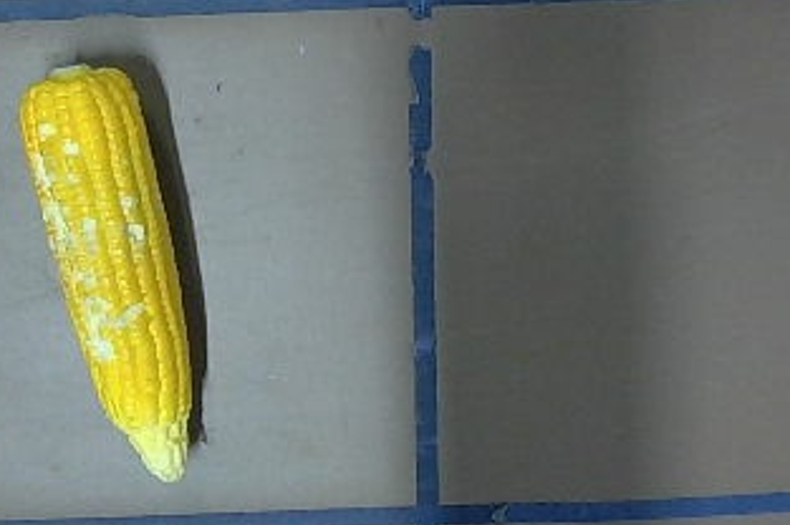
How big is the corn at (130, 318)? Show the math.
True span ≈ 18.2 cm
Edges: (68, 70), (171, 481)
Apparent span = √((171 − 68)² + (481 − 70)²) = 424 px
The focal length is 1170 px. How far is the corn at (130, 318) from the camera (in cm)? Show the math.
Depth = focal length × true span ÷ apparent span = 1170 × 18.2 ÷ 424 = 50.2 cm
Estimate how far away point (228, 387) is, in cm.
52.8
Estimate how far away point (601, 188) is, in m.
0.511
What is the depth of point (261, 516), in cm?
53.9
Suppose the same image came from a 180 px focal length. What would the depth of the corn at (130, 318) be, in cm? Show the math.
Depth = focal length × true span ÷ apparent span = 180 × 18.2 ÷ 424 = 7.7 cm
